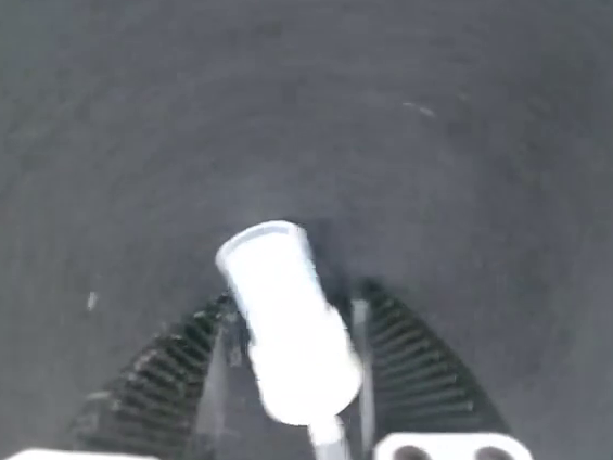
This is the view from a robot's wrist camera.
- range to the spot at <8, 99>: 90 mm
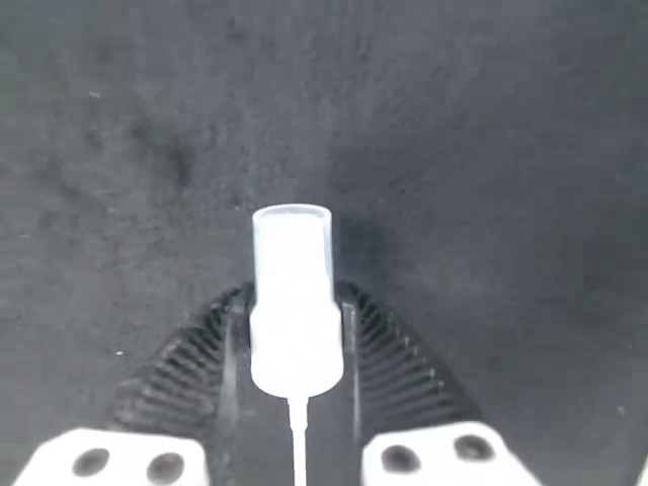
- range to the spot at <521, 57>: 118 mm
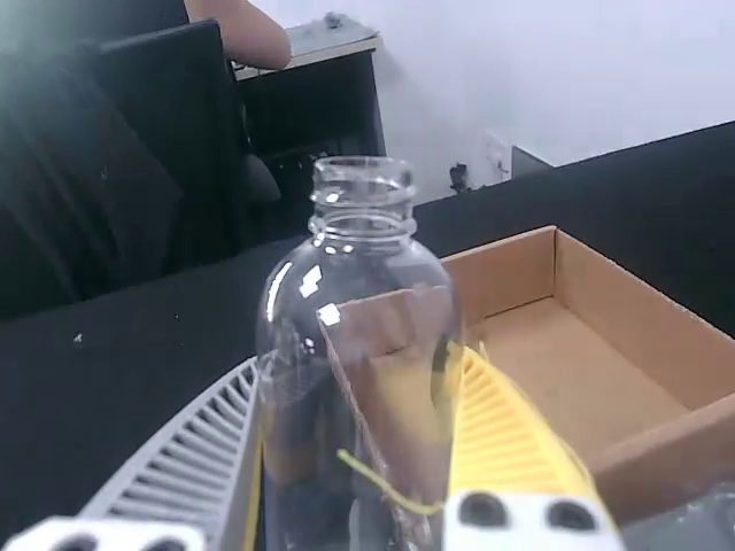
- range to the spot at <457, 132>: 1520 mm
